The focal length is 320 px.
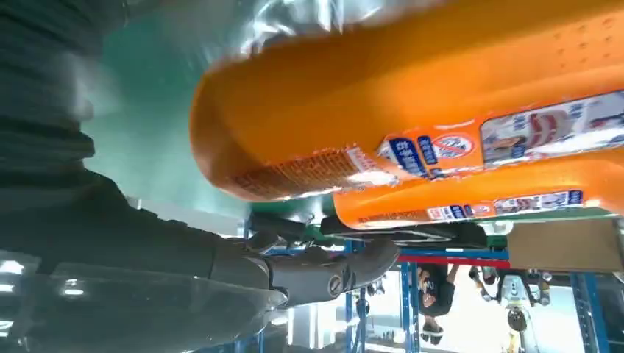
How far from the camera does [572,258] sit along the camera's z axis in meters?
0.708
